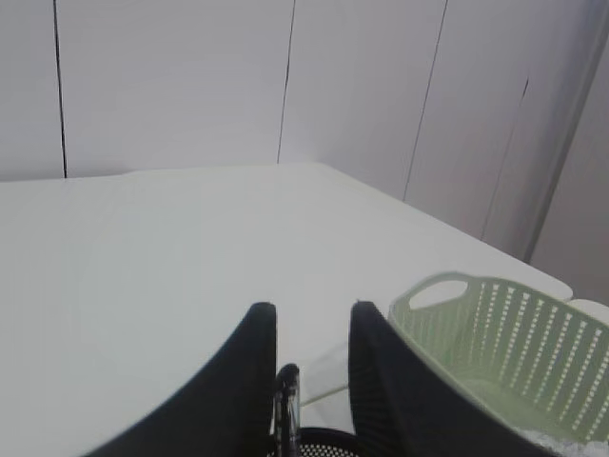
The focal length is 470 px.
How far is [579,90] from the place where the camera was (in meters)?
1.541

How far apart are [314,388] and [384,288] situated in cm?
19.3

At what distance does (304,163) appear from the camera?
3.297 feet

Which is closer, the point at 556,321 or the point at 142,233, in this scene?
the point at 556,321

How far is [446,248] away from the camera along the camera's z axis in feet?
2.206

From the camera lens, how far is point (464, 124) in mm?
1288

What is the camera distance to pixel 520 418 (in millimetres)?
372

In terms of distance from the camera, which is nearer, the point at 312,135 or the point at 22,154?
the point at 22,154

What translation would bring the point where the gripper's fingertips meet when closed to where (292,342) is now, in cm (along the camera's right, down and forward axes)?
(-1.4, 8.8, 31.1)

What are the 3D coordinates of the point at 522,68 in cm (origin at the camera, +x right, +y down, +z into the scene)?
(61.6, -40.9, 133.7)

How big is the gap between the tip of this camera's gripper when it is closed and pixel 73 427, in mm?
277

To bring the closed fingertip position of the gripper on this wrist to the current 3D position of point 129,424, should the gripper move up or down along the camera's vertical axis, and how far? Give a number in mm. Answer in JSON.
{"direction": "down", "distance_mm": 115}

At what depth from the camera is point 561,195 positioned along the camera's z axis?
1.582 m

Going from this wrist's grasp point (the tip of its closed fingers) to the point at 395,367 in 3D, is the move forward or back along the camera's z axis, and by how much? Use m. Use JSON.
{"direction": "back", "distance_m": 0.034}

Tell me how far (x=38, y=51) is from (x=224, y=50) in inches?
11.56

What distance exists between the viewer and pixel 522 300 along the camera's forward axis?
0.388 metres

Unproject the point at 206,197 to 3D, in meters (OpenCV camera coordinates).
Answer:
(-0.158, -0.024, 0.745)

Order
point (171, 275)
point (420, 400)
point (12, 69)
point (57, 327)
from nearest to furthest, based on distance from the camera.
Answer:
point (420, 400) < point (57, 327) < point (171, 275) < point (12, 69)

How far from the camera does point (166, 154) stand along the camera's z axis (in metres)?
0.855

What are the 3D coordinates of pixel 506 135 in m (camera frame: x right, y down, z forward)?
(0.605, -0.231, 1.415)

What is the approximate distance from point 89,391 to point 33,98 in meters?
0.534

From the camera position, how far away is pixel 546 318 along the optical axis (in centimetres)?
37.6

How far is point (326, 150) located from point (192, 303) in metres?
0.651

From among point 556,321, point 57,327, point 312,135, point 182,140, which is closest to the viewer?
point 556,321

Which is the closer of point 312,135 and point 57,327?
point 57,327

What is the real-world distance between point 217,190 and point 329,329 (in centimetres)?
39.8

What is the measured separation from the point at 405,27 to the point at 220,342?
0.880m
